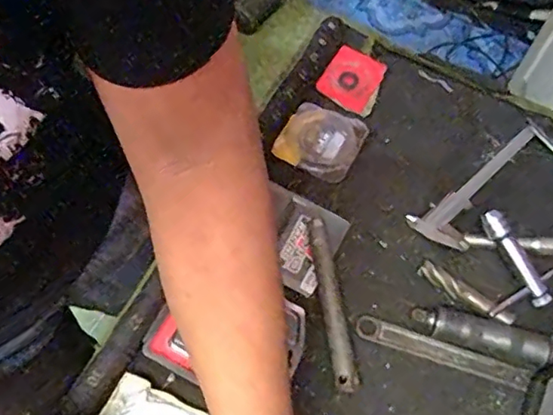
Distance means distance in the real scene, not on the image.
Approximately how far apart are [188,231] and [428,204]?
36.6 cm

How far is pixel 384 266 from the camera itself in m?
0.61

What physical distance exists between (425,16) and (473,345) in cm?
151.4

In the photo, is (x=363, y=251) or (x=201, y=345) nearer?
(x=201, y=345)

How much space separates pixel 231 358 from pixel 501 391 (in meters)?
0.31

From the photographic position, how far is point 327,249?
597 millimetres

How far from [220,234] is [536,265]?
0.40 meters

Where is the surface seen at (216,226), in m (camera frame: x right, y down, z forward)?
(-0.039, 0.012, 0.360)

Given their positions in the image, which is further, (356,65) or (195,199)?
(356,65)

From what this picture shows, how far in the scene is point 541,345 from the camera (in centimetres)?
53.9

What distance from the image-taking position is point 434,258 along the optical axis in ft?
1.99

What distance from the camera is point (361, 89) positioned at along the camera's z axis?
2.386ft

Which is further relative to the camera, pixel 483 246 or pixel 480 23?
pixel 480 23

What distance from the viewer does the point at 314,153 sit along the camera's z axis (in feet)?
2.23

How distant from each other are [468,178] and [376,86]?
0.17 m

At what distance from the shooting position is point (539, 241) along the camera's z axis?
608 millimetres

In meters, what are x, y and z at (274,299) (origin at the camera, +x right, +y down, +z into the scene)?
(-0.002, 0.063, 0.384)

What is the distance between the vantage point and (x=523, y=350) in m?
0.54

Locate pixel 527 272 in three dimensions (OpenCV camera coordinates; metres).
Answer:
(0.263, 0.068, 0.587)

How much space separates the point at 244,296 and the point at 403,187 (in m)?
0.35

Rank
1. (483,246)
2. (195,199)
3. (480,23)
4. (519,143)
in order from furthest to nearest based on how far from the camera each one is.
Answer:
(480,23) > (519,143) > (483,246) > (195,199)

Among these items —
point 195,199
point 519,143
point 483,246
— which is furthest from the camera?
point 519,143

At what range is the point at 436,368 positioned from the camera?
1.833 feet
